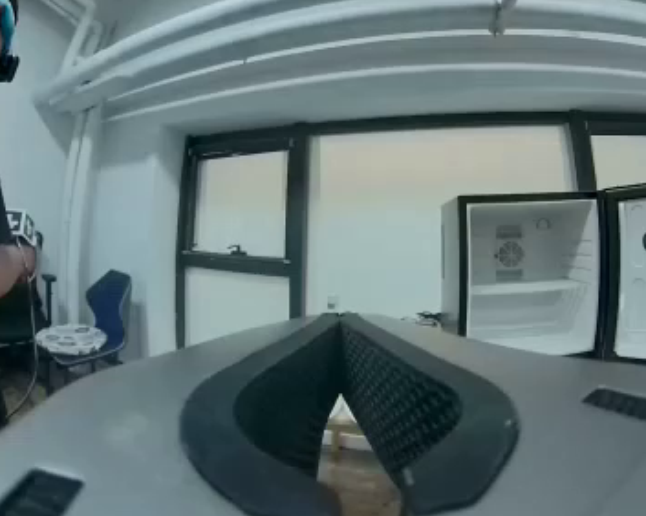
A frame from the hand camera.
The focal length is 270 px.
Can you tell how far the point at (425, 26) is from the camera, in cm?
Around 83.4 cm.

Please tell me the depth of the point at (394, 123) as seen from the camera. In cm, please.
Around 141.9 cm.

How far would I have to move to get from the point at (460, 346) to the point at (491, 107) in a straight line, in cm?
Around 162.0 cm.

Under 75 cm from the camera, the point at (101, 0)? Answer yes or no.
No.

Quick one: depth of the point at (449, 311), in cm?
Around 83.8 cm.

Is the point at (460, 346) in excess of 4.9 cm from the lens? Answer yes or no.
Yes.

